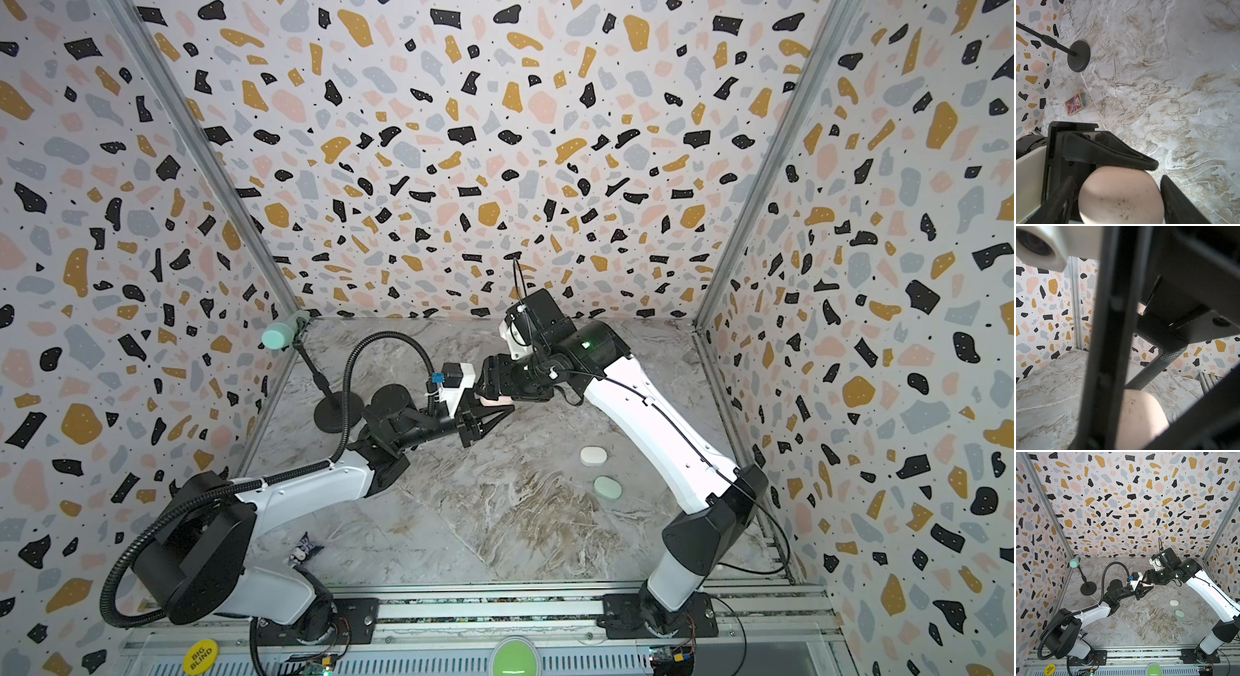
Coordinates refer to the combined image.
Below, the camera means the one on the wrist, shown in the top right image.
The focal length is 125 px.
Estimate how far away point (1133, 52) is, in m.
0.399
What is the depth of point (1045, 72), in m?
0.641
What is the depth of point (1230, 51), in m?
0.285
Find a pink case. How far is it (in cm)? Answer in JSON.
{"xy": [1120, 198], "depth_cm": 7.6}
